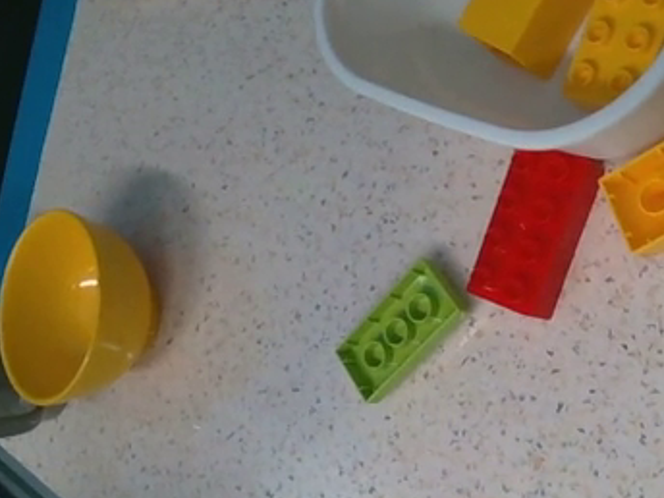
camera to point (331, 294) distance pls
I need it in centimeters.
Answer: 37.9
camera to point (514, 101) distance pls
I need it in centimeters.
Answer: 32.3
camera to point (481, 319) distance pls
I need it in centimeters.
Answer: 31.9
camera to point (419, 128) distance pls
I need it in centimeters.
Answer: 35.7
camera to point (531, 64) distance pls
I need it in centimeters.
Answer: 30.0
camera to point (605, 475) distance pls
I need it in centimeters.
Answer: 27.0
